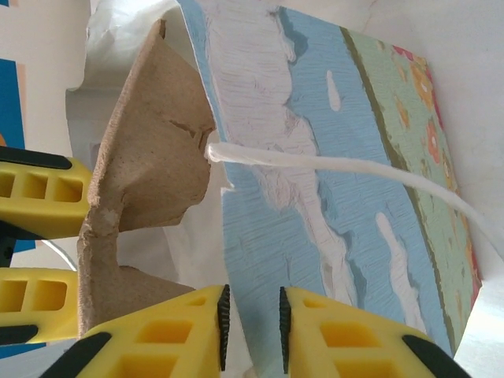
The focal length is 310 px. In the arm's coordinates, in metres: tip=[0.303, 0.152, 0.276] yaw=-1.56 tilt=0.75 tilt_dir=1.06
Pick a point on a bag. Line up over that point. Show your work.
Bag: at (339, 205)
Spot straight below the gripper: (298, 274)
Offset right in the image ≈ -0.003 m
Offset up in the image ≈ 0.020 m
Image right, in the arm's axes = (cos(yaw), sin(yaw)) = (cos(-1.56), sin(-1.56)) = (0.011, -1.000)
Image up, in the arm's axes = (-sin(yaw), cos(yaw)) = (1.000, 0.011)
Move = offset right · image right + offset up · image up = -0.003 · (0.011, -1.000) + 0.020 · (1.000, 0.011) = (0.020, 0.003) m
Goal = tip + move = (0.303, 0.152) + (0.020, 0.003) = (0.323, 0.155) m
Distance to move = √(0.020² + 0.003²) = 0.02022 m
Lined up to begin with (within 0.02 m)? 0.02022 ≥ 0.02, so no
